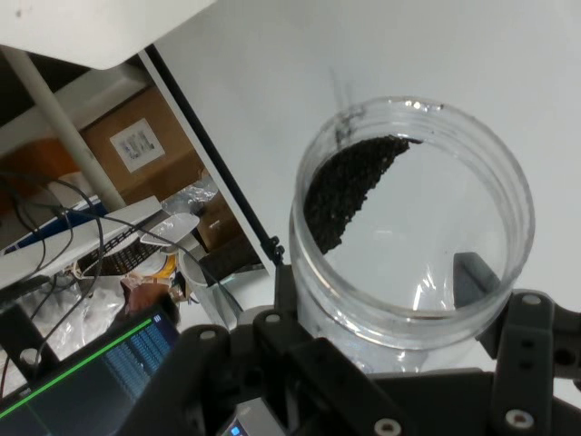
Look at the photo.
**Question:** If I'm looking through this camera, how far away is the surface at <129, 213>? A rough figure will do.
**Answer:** 42 inches

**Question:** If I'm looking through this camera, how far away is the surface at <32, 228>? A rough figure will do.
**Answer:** 47 inches

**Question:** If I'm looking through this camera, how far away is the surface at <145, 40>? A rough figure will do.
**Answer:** 30 inches

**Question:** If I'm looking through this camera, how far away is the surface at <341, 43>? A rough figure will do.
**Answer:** 39 inches

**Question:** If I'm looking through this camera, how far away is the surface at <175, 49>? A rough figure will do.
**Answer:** 44 inches

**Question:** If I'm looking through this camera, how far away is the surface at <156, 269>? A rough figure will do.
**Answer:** 89 inches

